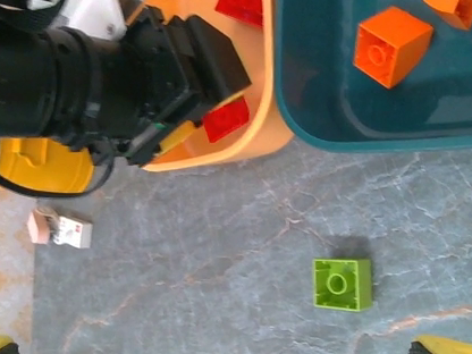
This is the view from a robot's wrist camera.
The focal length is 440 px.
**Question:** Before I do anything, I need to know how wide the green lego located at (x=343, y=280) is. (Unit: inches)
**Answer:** 1.4 inches.

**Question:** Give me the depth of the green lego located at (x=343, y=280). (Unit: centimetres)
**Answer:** 29.1 centimetres.

